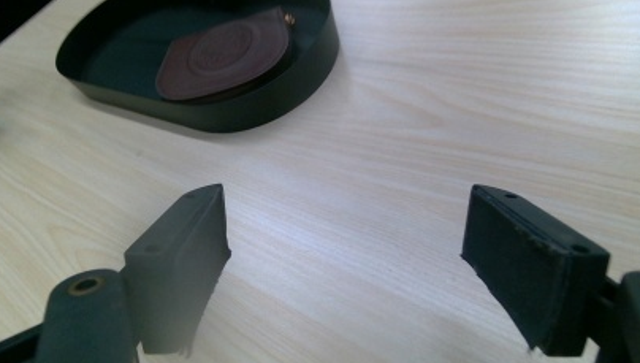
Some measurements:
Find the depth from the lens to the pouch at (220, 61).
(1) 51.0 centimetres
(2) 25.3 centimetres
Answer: 2
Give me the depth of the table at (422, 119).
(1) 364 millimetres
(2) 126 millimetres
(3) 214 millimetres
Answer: 3
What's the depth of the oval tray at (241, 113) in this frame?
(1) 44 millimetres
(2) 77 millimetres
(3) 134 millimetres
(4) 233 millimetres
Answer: 4
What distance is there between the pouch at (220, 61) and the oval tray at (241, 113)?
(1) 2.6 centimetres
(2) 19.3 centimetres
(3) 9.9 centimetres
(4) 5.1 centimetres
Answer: 4
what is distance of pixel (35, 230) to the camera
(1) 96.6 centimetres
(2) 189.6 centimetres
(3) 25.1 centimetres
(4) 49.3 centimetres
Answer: 3
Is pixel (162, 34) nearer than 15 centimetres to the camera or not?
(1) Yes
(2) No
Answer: 2
